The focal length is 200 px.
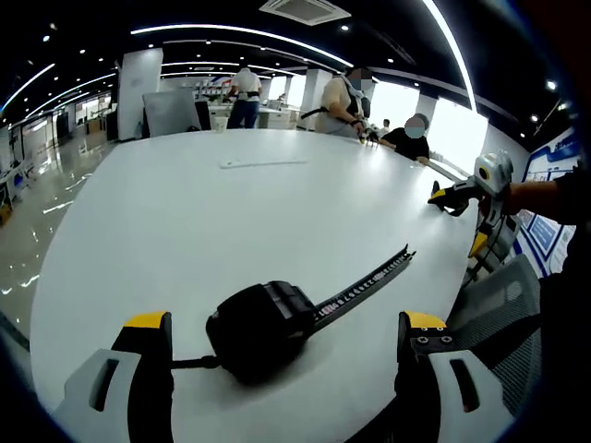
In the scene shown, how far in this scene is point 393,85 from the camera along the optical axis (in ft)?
13.114

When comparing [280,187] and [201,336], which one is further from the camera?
[280,187]

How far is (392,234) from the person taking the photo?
0.381m

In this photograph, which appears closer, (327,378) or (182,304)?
(327,378)

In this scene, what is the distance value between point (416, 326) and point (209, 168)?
559mm

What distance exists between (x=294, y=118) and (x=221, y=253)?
4.683m

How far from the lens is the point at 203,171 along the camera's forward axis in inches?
18.94

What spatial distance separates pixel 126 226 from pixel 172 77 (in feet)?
22.806

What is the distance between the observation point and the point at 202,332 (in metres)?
0.166

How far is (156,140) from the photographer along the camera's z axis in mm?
724

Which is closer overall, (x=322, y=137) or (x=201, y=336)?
(x=201, y=336)

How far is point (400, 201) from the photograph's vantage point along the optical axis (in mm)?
554

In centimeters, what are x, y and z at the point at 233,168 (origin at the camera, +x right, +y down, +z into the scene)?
(-16.7, -16.1, 52.5)

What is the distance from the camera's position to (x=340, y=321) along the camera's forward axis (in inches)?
8.15

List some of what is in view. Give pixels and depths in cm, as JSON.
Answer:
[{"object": "case", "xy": [259, 327], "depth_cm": 10.8}]

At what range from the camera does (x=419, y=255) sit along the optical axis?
33.8cm

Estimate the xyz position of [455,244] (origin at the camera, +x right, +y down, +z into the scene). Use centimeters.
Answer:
(46.4, 5.5, 40.8)

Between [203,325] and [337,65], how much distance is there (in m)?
6.358
